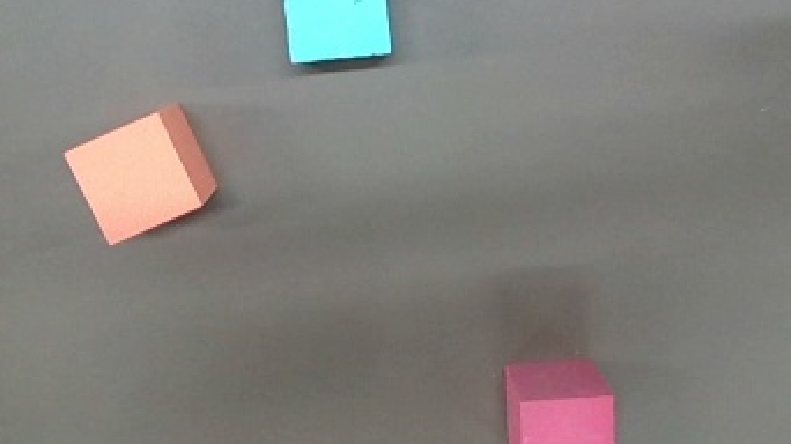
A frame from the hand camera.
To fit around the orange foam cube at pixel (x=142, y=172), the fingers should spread 7.0 cm.
